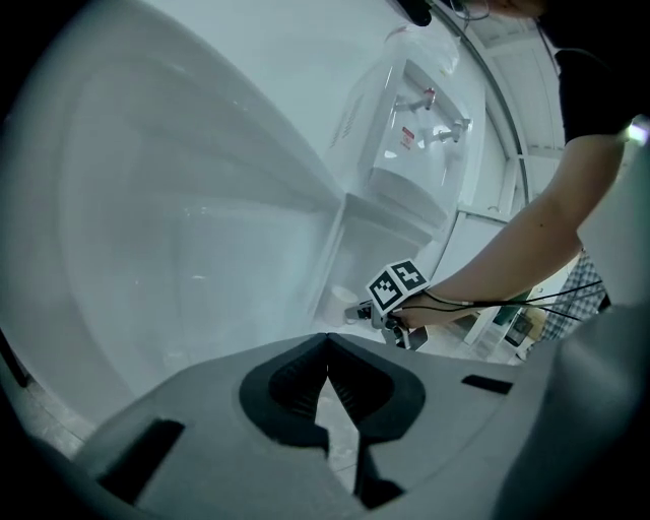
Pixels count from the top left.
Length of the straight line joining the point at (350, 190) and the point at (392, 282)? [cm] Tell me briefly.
The distance is about 16.5cm.
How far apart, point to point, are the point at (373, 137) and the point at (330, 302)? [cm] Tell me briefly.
Close to 37.4cm.
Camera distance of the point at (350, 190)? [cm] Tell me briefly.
It's 22.1cm away.
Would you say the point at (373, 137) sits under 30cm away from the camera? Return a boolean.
true
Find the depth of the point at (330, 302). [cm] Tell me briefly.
About 39.9cm.
